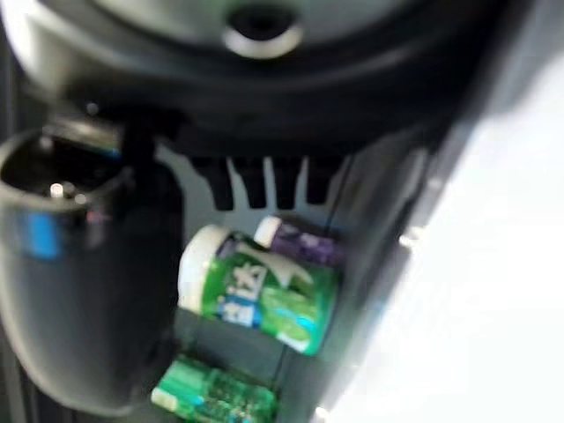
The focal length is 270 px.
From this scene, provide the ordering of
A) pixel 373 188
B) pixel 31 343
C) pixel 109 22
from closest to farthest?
pixel 109 22, pixel 31 343, pixel 373 188

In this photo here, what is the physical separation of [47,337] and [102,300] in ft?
0.057

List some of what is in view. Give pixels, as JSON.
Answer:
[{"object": "purple-capped tub", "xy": [305, 243]}, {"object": "green packet", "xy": [216, 397]}]

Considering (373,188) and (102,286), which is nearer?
(102,286)

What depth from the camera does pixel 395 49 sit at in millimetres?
48

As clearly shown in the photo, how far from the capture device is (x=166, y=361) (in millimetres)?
92

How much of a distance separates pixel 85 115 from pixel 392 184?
92 millimetres

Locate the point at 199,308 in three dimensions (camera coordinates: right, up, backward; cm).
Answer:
(-4.2, -4.5, -13.6)

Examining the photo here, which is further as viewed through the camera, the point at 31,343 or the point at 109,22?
the point at 31,343

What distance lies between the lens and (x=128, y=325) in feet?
0.240

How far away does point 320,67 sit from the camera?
0.049 m

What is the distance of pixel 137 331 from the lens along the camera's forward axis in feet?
0.249

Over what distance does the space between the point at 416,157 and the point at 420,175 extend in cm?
1.2

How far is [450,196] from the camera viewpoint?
0.056m

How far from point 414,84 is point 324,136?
0.021 meters

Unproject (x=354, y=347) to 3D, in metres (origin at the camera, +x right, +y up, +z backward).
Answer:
(0.020, -0.034, -0.071)

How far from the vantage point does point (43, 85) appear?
0.052 meters

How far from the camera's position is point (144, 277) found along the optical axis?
6.7 cm
